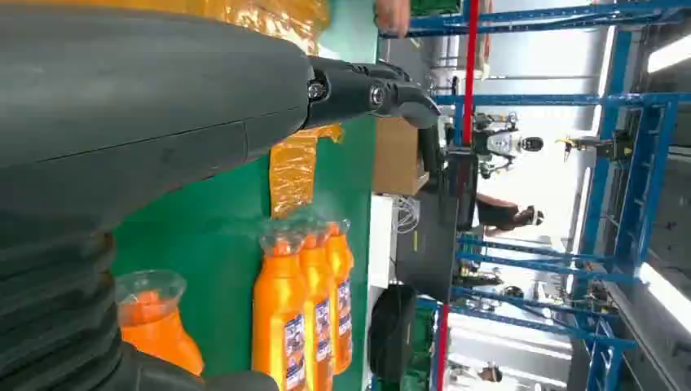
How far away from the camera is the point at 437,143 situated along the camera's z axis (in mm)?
842

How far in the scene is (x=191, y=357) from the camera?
1.001 ft

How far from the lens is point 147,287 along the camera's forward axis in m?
0.282
